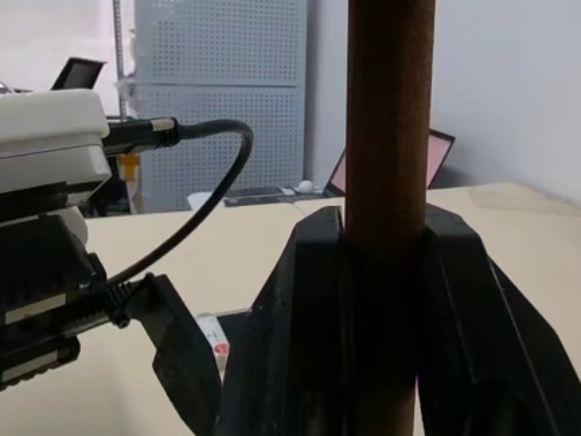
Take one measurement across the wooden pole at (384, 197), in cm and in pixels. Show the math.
Actual size ≈ 1.2 cm
Edges: (346, 197), (424, 199)
Apparent size = √((424 − 346)² + (199 − 197)²) = 78 px
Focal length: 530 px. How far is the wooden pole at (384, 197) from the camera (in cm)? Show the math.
Distance from the camera = focal length × actual size / apparent size = 530 × 1.2 / 78 = 8.2 cm
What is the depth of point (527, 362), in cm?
6.0
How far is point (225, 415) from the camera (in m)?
0.059
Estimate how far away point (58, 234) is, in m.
0.176
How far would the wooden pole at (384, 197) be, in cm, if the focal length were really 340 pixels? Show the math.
Distance from the camera = focal length × actual size / apparent size = 340 × 1.2 / 78 = 5.2 cm
